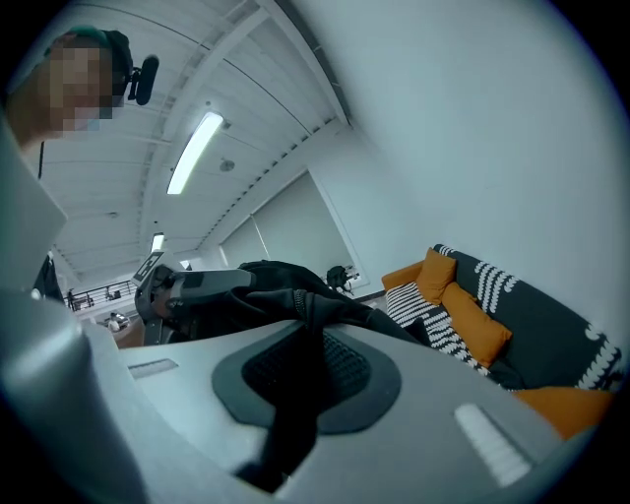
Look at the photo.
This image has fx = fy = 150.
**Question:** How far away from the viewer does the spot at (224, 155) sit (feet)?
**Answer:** 5.9 ft

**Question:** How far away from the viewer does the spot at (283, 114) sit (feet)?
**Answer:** 5.2 ft

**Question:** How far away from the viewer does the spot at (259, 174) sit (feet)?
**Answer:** 8.9 ft

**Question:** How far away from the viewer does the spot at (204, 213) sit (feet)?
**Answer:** 9.6 ft

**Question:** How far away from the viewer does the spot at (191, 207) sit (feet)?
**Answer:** 8.1 ft

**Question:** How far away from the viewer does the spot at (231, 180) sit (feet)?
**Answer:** 8.1 ft

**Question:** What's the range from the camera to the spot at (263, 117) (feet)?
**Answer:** 4.9 ft

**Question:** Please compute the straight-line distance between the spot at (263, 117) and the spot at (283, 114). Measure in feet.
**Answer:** 0.9 ft

